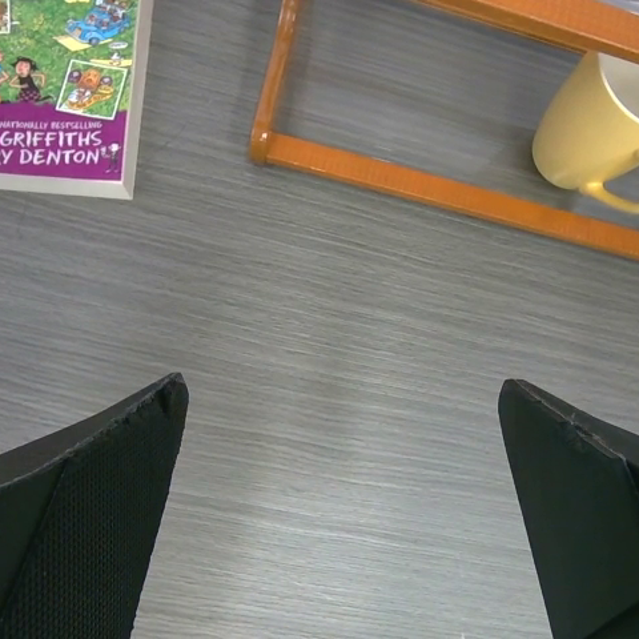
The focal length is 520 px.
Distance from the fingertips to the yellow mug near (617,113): 26 centimetres.
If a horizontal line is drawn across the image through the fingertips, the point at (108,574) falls below it.
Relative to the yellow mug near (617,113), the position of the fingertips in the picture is lower.
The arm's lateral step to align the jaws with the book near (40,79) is 20 centimetres left.
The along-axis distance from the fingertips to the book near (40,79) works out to 26 centimetres.
